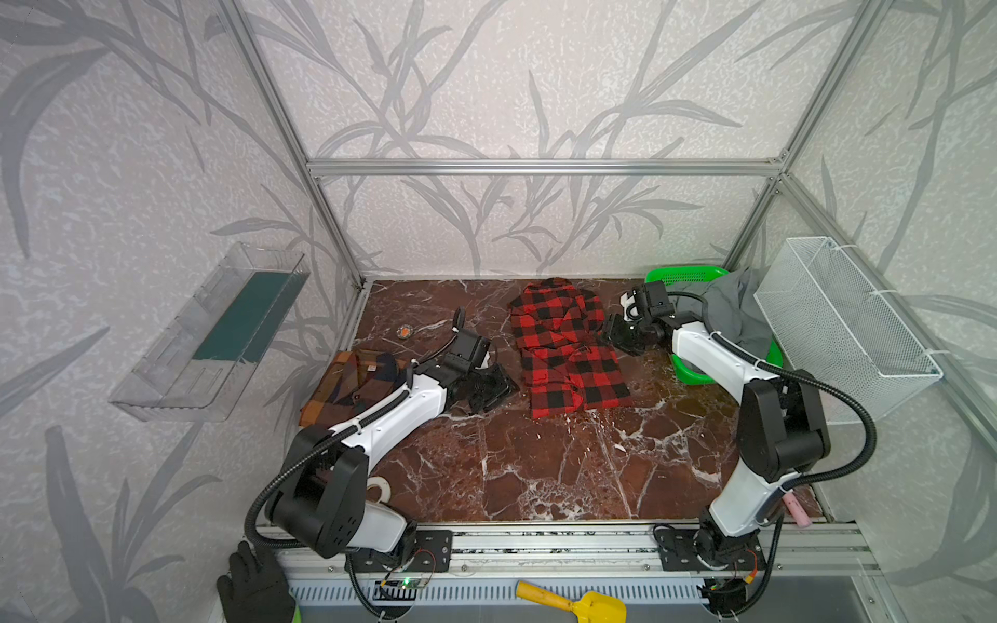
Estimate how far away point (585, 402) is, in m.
0.928
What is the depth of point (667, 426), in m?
0.933
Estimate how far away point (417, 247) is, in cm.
120.0
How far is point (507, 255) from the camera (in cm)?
122.7
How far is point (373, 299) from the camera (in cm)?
119.9
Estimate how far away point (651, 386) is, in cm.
100.4
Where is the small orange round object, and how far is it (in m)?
(403, 332), 1.109 m
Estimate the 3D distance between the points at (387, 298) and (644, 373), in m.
0.801
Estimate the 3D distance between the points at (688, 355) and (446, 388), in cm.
40.7
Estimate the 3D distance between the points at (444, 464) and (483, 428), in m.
0.119
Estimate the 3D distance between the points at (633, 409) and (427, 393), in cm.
58.2
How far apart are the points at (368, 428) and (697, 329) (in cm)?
53.2
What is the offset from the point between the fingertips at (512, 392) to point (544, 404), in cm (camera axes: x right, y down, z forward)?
7.7, 4.0, 5.4
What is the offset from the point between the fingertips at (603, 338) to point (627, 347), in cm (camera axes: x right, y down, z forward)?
3.4, 1.3, -9.6
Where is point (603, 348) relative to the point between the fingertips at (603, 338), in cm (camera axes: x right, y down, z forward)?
2.0, 3.3, 9.6
